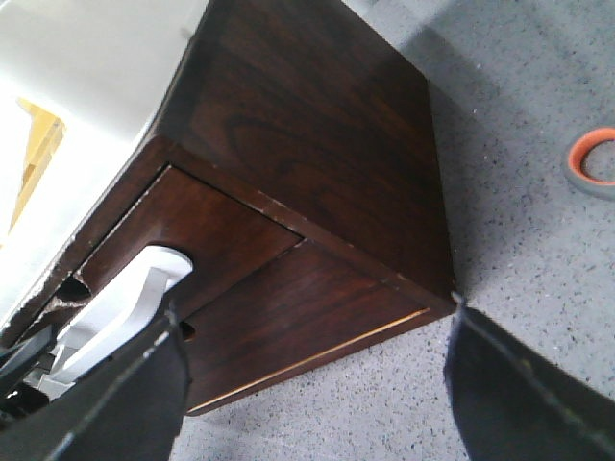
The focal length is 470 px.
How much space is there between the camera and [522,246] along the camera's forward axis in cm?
26.8

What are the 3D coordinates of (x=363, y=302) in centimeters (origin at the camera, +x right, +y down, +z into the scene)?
(3.1, 4.8, 27.9)

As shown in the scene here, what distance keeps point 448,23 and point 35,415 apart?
0.451 metres

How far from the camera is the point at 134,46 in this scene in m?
0.210

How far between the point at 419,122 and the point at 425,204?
0.277 ft

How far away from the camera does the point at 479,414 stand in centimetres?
8.6

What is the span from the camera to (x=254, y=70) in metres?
0.243

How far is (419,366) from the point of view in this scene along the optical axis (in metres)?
0.288

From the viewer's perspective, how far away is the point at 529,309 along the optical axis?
0.813ft

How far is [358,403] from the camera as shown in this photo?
0.317 m

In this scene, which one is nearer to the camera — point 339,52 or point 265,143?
point 265,143

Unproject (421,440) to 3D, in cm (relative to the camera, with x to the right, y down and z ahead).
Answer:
(6.2, 12.3, 26.6)

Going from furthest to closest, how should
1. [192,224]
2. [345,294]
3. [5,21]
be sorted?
[345,294]
[192,224]
[5,21]

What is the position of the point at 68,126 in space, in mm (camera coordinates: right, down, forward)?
(-104, -40, 204)

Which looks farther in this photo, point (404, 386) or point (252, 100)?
point (404, 386)

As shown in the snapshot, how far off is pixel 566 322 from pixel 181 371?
0.647ft

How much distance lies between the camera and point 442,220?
318 mm

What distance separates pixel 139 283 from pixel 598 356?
223mm

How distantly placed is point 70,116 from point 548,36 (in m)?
0.303

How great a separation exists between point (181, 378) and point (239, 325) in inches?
8.33

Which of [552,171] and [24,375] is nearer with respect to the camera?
[552,171]

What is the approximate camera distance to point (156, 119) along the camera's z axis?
7.83 inches

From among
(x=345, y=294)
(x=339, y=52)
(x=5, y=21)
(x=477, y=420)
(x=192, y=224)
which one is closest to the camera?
(x=477, y=420)
